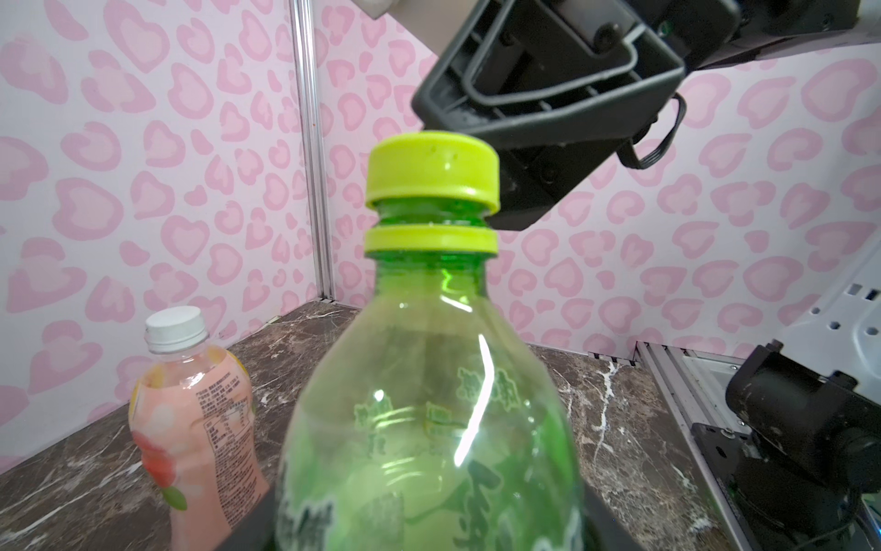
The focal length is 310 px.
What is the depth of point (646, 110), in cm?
9.3
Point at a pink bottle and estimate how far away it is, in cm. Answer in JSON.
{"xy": [191, 408], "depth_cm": 19.8}
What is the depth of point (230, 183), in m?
0.572
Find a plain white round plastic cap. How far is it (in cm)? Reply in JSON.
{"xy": [175, 326], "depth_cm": 19.6}
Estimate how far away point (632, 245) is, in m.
0.569
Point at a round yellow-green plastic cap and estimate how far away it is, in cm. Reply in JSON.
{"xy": [445, 165], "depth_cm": 5.9}
